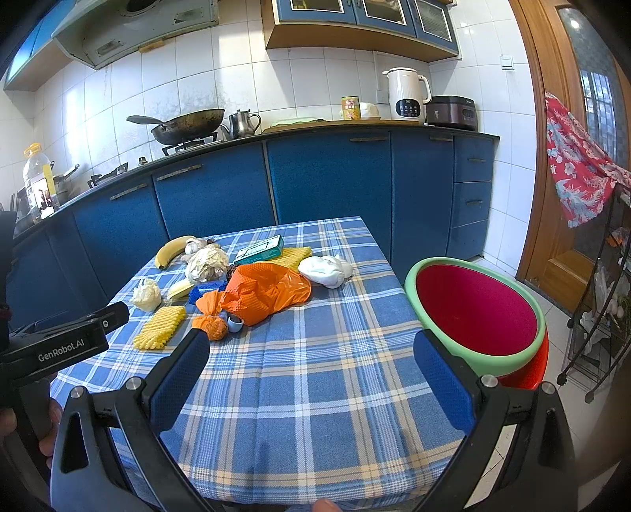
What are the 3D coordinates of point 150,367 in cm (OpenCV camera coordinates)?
(-20.5, 13.4, 23.0)

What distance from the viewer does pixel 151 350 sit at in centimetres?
25.6

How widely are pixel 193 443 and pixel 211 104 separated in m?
1.315

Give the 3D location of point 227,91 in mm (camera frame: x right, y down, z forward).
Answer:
(-436, -858, 950)

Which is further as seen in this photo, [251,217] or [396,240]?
[396,240]

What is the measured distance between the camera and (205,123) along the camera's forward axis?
75.0 centimetres

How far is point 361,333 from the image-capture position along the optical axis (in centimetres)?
26.2

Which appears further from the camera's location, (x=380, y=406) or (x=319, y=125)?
(x=319, y=125)

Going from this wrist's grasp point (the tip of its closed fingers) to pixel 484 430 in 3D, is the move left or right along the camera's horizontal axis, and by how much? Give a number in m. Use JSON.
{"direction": "right", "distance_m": 0.047}

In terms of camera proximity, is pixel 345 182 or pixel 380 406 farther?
pixel 345 182

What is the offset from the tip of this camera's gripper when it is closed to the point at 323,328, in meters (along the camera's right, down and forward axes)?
(0.011, 0.044, 0.148)

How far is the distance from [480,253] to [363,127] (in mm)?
1133

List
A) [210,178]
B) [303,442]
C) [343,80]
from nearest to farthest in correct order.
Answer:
[303,442] < [210,178] < [343,80]

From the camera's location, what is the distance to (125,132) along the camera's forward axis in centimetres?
84.3

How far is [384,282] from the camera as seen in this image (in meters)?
0.342

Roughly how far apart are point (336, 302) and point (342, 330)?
5.3 cm

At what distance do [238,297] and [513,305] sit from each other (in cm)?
45.3

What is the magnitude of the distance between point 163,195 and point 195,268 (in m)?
0.507

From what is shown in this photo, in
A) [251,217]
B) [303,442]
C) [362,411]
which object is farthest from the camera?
[251,217]

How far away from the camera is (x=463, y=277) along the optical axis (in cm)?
40.1

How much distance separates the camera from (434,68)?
1105 millimetres

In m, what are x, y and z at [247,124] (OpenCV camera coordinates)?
(-0.312, -0.637, 0.973)

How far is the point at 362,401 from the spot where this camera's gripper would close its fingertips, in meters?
0.114

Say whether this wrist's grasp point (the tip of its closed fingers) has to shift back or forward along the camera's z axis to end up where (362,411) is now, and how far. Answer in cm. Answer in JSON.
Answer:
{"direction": "forward", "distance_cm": 4.8}

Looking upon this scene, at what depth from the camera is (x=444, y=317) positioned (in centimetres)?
44.8

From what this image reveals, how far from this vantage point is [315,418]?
17.6 cm

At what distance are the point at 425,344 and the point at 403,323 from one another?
0.181m
